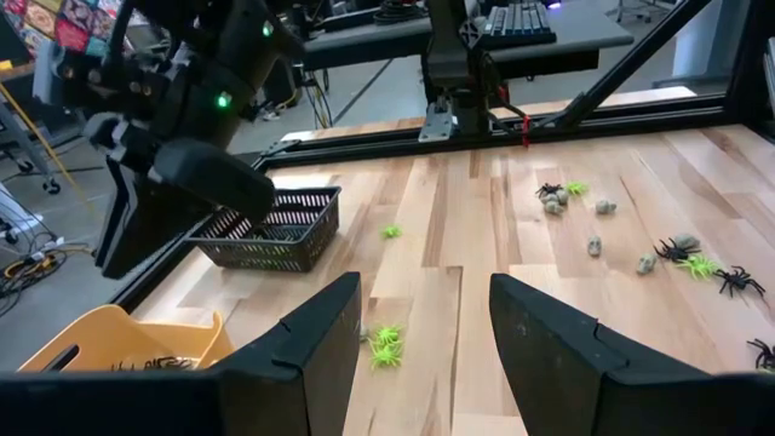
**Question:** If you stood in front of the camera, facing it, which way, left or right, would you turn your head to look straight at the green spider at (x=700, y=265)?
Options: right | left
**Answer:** left

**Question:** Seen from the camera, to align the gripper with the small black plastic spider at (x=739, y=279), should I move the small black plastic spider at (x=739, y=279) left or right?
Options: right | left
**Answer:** left

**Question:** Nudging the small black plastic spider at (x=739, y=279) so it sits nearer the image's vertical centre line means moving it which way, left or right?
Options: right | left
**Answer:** left

